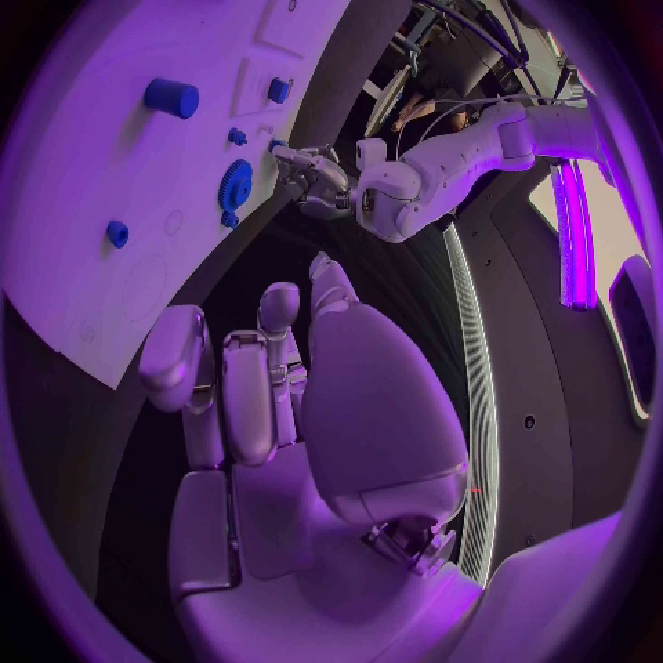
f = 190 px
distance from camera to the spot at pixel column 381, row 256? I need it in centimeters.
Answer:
108.4 cm
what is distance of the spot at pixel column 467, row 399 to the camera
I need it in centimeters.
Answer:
114.6 cm
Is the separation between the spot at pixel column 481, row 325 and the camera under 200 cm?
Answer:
yes
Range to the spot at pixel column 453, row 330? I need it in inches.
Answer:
53.4 in
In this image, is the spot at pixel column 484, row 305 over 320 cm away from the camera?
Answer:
no
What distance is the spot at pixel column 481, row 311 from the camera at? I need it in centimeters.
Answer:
142.7 cm
